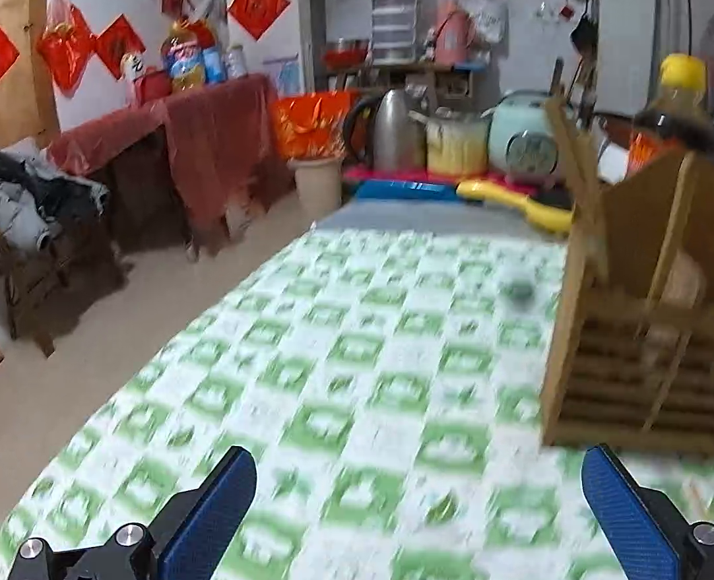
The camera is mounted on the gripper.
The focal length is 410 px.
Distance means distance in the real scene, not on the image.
Going straight from point x=425, y=534 to point x=136, y=348 covers 53.9 inches.
The distance from the camera to point x=227, y=480 is 3.7 inches.
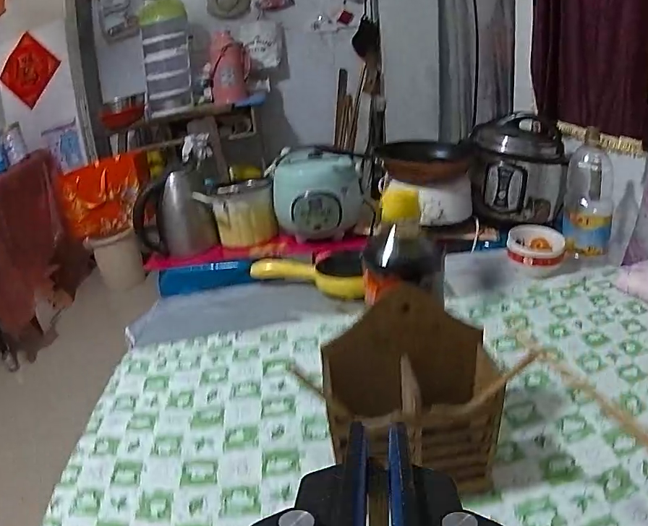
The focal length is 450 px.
Going straight from point x=517, y=42 to point x=272, y=137 covers 61.7 inches.
The distance from the camera to point x=332, y=172 is 40.4 inches.
